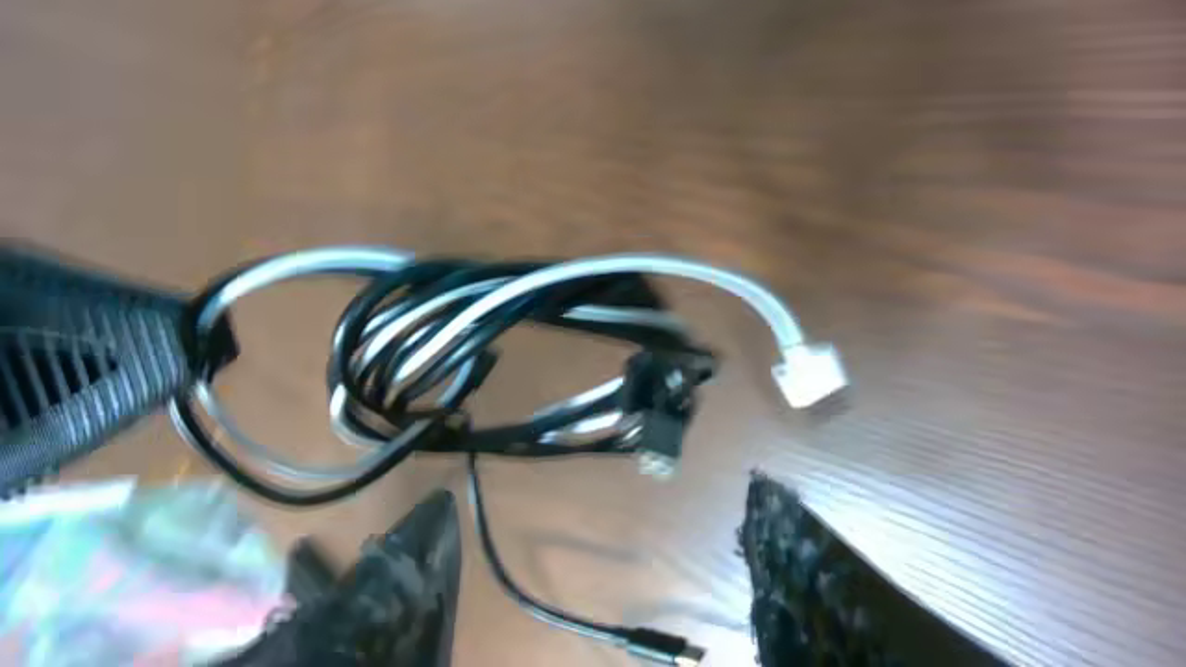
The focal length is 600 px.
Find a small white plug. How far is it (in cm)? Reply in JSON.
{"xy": [808, 373], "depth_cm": 29.5}
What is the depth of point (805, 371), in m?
0.296
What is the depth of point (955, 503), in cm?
25.1
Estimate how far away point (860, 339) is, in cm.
28.0
